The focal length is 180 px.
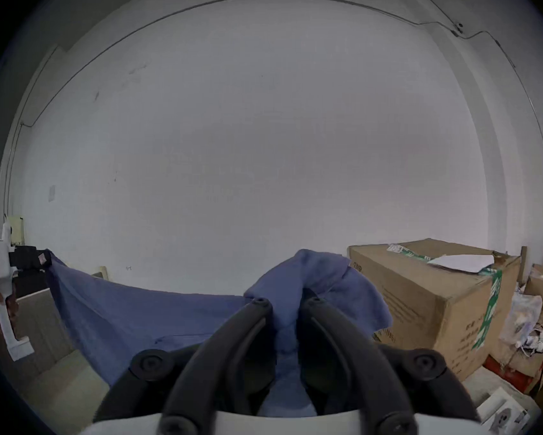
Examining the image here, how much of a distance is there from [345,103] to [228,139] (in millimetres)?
648

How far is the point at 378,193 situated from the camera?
81.4 centimetres

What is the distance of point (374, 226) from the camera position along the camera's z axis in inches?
32.32

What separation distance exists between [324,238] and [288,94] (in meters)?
0.771

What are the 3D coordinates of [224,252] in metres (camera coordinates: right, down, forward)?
(-0.228, 0.168, 0.856)

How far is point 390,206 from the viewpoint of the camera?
0.812m

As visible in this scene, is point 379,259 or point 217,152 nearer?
point 379,259

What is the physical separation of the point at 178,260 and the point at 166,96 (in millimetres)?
985

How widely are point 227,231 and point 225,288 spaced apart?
29.2 cm

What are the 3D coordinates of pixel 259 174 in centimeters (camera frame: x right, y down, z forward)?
(-6.0, -20.1, 84.0)

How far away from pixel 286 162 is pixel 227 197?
0.323 m

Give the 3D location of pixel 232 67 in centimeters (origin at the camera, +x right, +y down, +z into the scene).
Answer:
(-24.9, -88.4, 82.7)

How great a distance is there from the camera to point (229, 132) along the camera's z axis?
839 millimetres

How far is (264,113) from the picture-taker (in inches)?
32.62

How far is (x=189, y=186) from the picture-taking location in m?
0.854

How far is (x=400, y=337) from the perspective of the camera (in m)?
0.354

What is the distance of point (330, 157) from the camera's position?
82.1cm

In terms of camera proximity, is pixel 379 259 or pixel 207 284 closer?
pixel 379 259

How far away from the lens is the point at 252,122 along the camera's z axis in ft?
2.732

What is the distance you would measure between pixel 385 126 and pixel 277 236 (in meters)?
0.849
